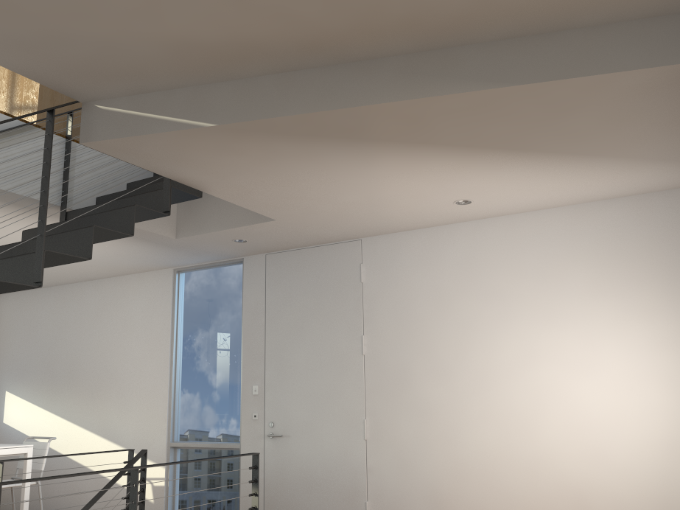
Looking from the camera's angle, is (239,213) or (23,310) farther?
(23,310)

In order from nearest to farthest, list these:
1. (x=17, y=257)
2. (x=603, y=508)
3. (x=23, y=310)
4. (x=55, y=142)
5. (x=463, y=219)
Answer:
(x=17, y=257)
(x=603, y=508)
(x=55, y=142)
(x=463, y=219)
(x=23, y=310)

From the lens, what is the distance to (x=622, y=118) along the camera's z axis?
2.89 meters

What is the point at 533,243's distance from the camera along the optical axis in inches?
167

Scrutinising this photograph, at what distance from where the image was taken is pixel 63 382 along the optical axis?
6.30 metres

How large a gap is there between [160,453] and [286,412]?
1.35 meters

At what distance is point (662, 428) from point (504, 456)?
0.93m

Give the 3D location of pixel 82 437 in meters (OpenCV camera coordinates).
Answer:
(-2.40, 1.70, 6.03)

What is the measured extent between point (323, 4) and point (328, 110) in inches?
19.4

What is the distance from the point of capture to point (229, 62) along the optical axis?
9.09 feet

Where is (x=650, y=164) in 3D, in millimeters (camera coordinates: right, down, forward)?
(1639, -477, 3470)

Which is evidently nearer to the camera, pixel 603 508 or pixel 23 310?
pixel 603 508

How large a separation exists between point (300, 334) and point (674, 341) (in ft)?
8.43

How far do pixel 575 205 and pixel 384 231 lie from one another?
4.31 ft

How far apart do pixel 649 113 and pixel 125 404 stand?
4834mm

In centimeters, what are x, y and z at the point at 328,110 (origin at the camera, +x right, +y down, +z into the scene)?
(-5, -61, 277)

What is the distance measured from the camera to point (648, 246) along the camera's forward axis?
3.89 meters

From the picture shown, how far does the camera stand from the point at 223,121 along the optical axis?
2.89m

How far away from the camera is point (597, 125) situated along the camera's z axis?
2967 millimetres

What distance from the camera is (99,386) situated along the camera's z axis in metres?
6.04

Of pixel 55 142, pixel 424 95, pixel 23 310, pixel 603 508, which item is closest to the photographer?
pixel 424 95

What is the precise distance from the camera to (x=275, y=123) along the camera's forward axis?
289 centimetres

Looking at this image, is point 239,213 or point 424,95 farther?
point 239,213
